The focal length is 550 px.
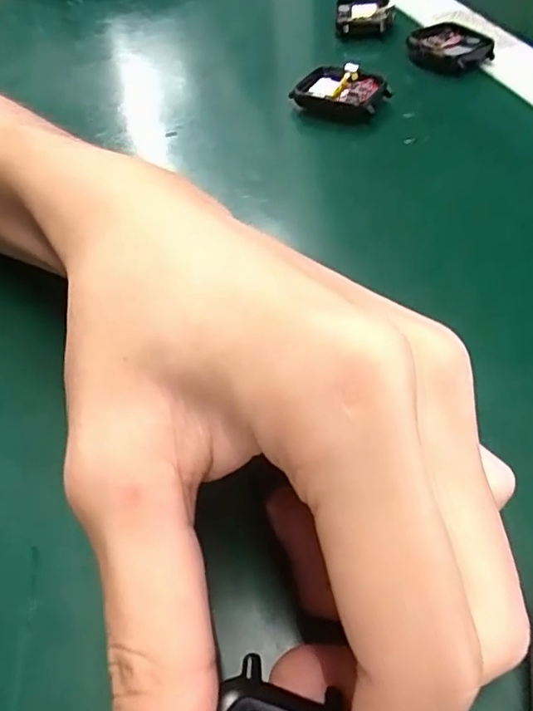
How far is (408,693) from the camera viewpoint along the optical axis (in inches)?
3.19

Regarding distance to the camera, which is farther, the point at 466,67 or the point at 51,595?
the point at 466,67

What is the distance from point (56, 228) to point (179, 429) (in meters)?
0.073

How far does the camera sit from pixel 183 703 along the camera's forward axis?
0.090m

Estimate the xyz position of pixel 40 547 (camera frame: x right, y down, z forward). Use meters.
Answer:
(-0.063, 0.053, 0.152)

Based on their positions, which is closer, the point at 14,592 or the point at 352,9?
the point at 14,592

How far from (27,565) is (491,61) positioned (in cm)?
33.8

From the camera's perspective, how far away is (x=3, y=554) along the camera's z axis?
153 mm

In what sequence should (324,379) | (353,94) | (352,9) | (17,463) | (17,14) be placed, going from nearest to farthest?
(324,379), (17,463), (353,94), (352,9), (17,14)

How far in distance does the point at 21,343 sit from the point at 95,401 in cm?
10.8

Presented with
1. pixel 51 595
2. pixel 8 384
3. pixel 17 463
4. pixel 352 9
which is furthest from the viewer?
pixel 352 9

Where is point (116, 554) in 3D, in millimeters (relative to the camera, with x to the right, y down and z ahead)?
(-28, 37, 101)

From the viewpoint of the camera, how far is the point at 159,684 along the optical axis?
9.2 centimetres

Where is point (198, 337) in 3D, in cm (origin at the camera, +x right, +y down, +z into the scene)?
(-1.3, -0.3, 10.4)

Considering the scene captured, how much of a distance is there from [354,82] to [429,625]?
0.964ft

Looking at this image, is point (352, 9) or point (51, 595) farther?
point (352, 9)

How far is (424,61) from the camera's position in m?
0.312

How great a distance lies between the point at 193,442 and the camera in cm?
10.8

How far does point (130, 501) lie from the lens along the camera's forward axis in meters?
0.104

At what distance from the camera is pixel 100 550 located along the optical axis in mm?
103

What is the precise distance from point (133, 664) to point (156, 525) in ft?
0.076

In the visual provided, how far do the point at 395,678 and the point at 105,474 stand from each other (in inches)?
2.39

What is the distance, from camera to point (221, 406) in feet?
0.332
